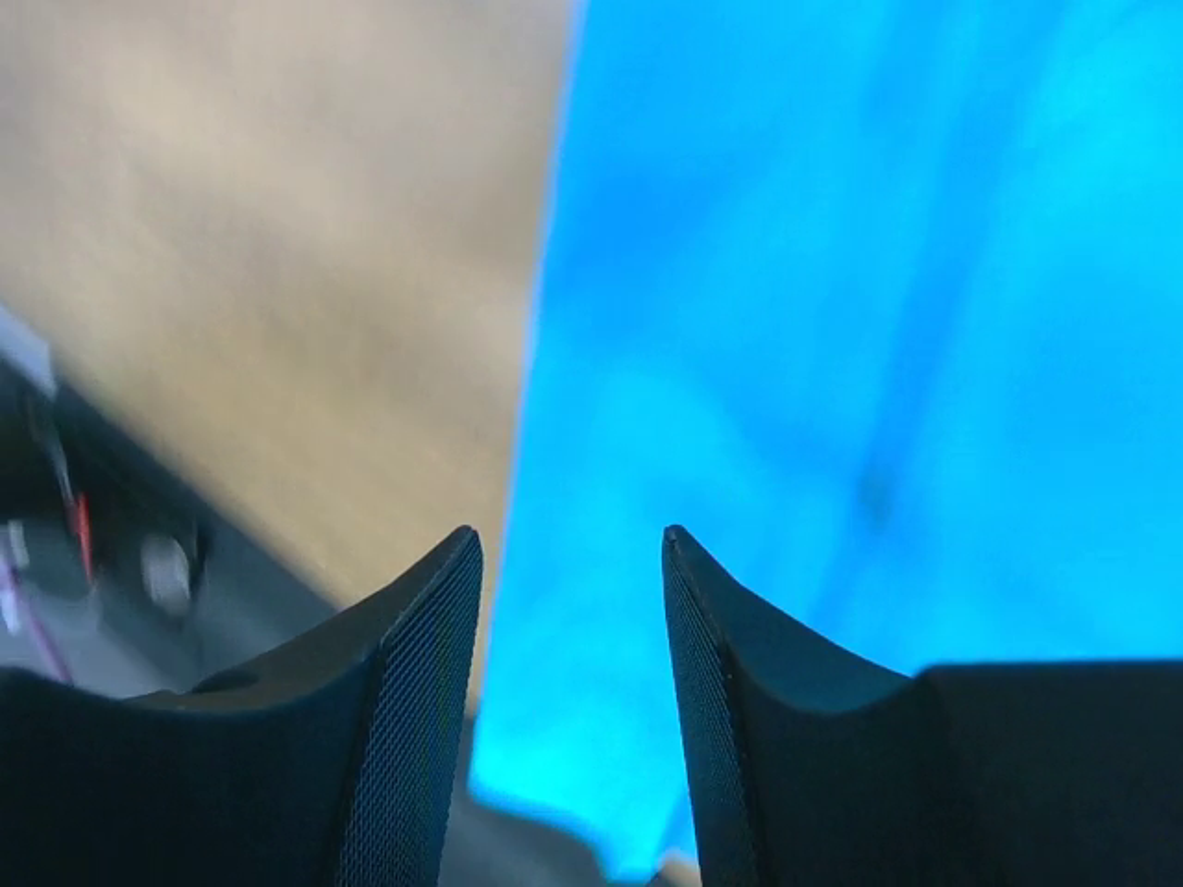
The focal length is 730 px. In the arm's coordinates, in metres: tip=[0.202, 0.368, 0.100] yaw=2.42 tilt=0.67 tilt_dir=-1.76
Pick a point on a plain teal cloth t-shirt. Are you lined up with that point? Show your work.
Plain teal cloth t-shirt: pixel (860, 300)
Where the gripper would land if lowered straight down: (679, 432)
Error right in the picture: about 0.049 m
Error up in the picture: about 0.041 m
Picture right, in the arm's axes = (cos(yaw), sin(yaw)) = (cos(2.42), sin(2.42)) = (-0.751, 0.661)
Picture up, in the arm's axes = (-sin(yaw), cos(yaw)) = (-0.661, -0.751)
Move = error right * picture right + error up * picture up = 0.049 * (-0.751, 0.661) + 0.041 * (-0.661, -0.751) = (-0.064, 0.002) m
Goal = tip + move = (0.202, 0.368) + (-0.064, 0.002) = (0.138, 0.370) m
Length of the move = sqrt((-0.064)^2 + 0.002^2) = 0.064 m
Lined up (within 0.02 m)? 0.064 >= 0.02, so no
